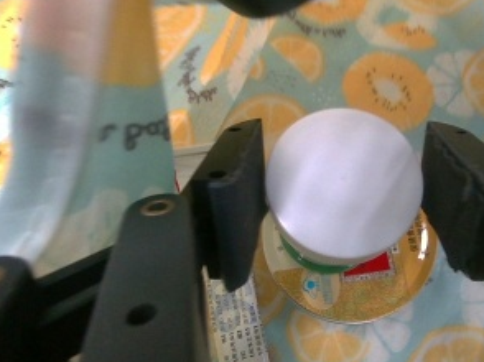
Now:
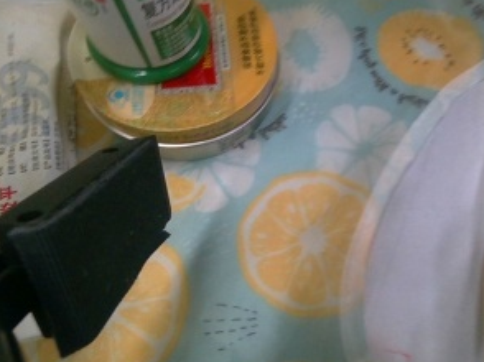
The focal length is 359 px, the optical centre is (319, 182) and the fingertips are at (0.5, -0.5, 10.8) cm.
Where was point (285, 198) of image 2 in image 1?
[438, 352]
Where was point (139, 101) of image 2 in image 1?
[328, 290]
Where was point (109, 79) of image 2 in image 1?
[301, 269]
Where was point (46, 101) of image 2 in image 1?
[249, 287]
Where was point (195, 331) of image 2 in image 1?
out of view
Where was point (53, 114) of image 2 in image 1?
[254, 298]
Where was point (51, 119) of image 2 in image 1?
[254, 304]
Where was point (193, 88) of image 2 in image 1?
[371, 274]
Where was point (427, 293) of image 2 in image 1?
out of view
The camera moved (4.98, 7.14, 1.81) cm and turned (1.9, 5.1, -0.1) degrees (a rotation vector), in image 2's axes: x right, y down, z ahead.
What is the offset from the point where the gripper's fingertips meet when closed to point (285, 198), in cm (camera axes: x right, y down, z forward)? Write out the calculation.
In image 1: (438, 352)
Lens distortion: small
Without the rotation = (438, 352) rotated by (-1.9, -5.1, 0.1) degrees = (405, 362)
Parallax in y = 362 − 198 = 164 px
Pixels from centre = 362 − 182 = 180 px
Depth = (focal length × move down − pixels from centre × move ahead) / parallax = (359 × 7.14 − 180 × 1.81) / 164 = (2563.26 − 325.8) / 164 = 2237.46 / 164 = 13.6 cm
Right of the camera = (x − centre x) × depth / focal length = (285 − 319) × 13.6 / 359 = -1.3 cm
Down from the camera = (y − centre y) × depth / focal length = (198 − 182) × 13.6 / 359 = 0.6 cm
From the fingertips = (right, down, depth) − fingertips = (-1.3, 0.6, 13.6) − (0.5, -0.5, 10.8) = (-1.8, 1.1, 2.8) cm
Is that point where the fingertips would close? no
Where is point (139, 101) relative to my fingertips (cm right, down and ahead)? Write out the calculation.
In image 1: (328, 290)
Lens distortion: small
Without the rotation = (328, 290) rotated by (-1.9, -5.1, 0.1) degrees = (296, 303)
Parallax in y = 303 − 101 = 202 px
Pixels from centre = 303 − 182 = 121 px
Depth = (focal length × move down − pixels from centre × move ahead) / parallax = (359 × 7.14 − 121 × 1.81) / 202 = (2563.26 − 219.01) / 202 = 2344.25 / 202 = 11.6 cm
Right of the camera = (x − centre x) × depth / focal length = (139 − 319) × 11.6 / 359 = -5.8 cm
Down from the camera = (y − centre y) × depth / focal length = (101 − 182) × 11.6 / 359 = -2.6 cm
From the fingertips = (right, down, depth) − fingertips = (-5.8, -2.6, 11.6) − (0.5, -0.5, 10.8) = (-6.3, -2.1, 0.8) cm
Is that point where the fingertips would close? no
